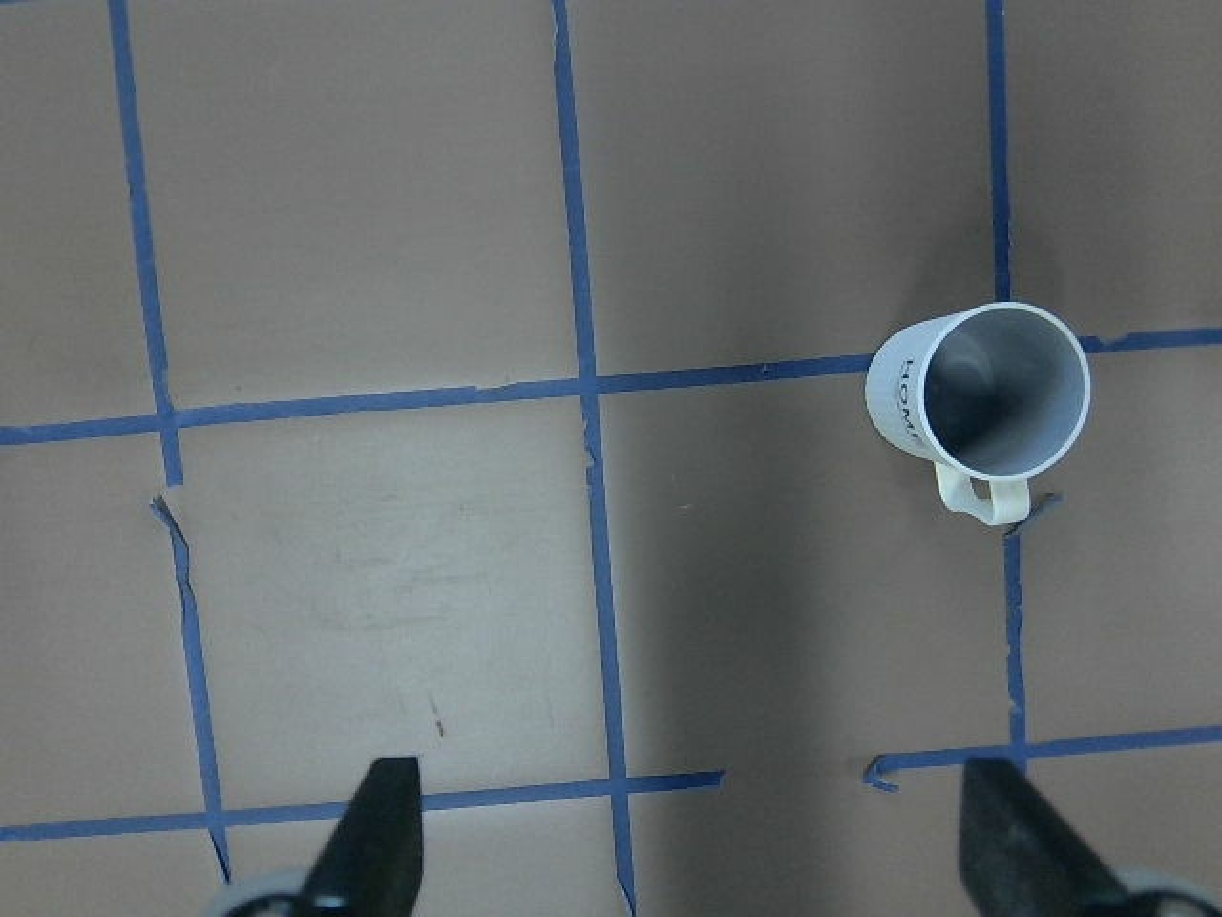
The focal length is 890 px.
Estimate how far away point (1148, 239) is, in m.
0.50
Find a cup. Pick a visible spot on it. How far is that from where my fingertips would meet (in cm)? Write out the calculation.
Where the fingertips would meet: at (684, 779), depth ≈ 16.0 cm
Cup: at (978, 390), depth ≈ 50.1 cm
Forward = object depth - fingertip depth = 50.1 - 16.0 = 34.1 cm
Right of the fingertips ≈ 19.3 cm
Down from the fingertips ≈ -9.8 cm
Distance = √(forward² + right² + down²) = √(34.1² + 19.3² + (-9.8)²) = 40.4 cm
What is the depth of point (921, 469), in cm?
51.4
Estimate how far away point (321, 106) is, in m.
0.49
